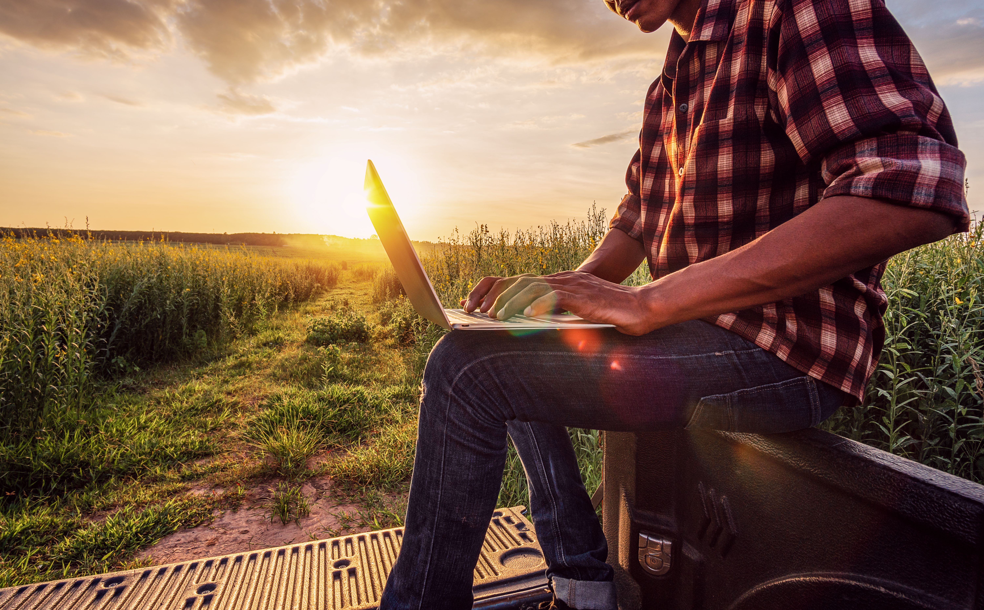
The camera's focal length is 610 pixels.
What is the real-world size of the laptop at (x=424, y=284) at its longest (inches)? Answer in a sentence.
The span of the laptop at (x=424, y=284) along its longest direction is 12.6in.
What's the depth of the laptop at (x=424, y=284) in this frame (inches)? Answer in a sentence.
The camera sees the laptop at (x=424, y=284) at a depth of 26.8in.
